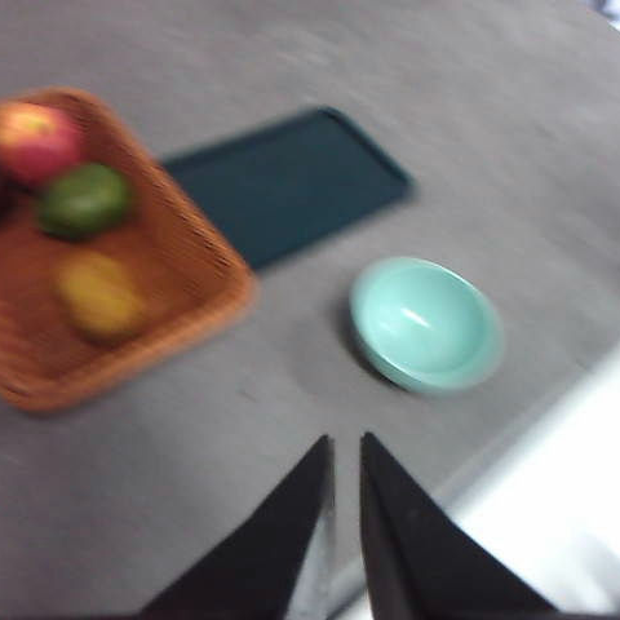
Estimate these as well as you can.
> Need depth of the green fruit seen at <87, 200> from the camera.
About 488 millimetres
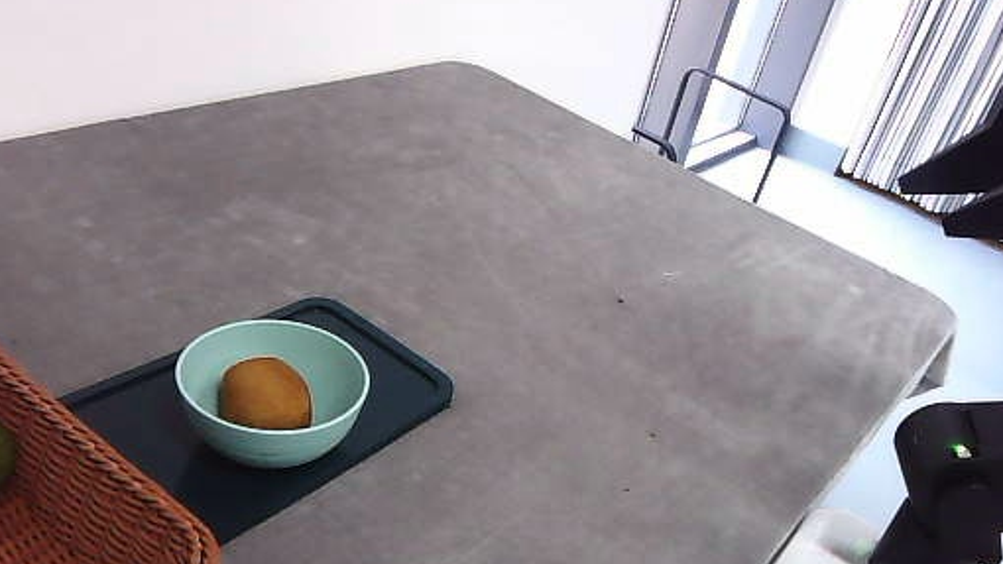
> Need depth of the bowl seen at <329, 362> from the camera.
About 630 millimetres
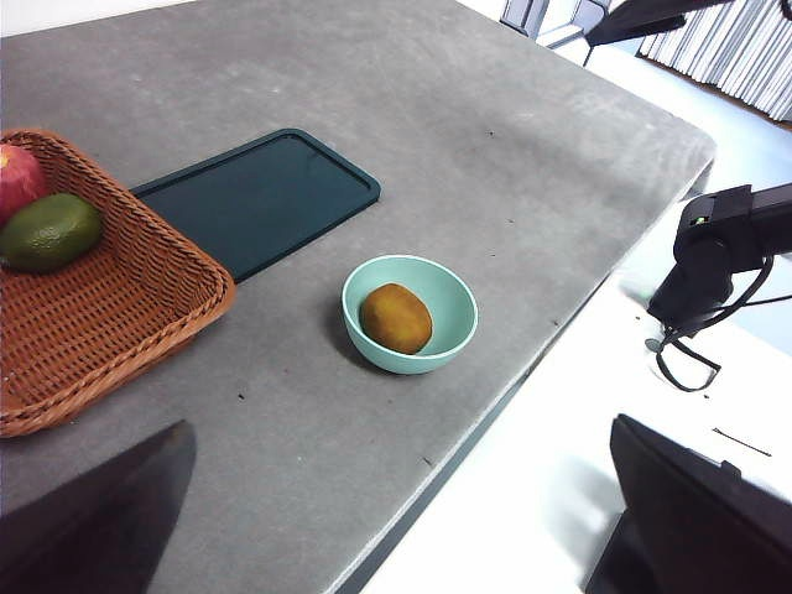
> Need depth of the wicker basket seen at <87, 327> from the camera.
About 455 millimetres
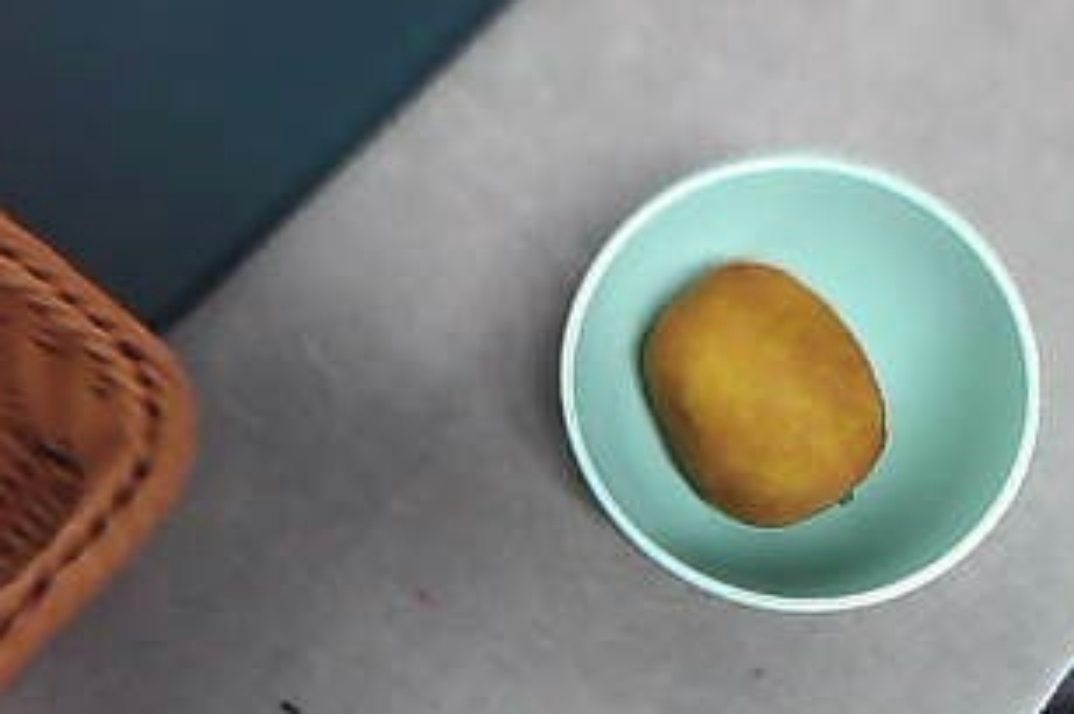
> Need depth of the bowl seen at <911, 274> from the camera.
About 432 millimetres
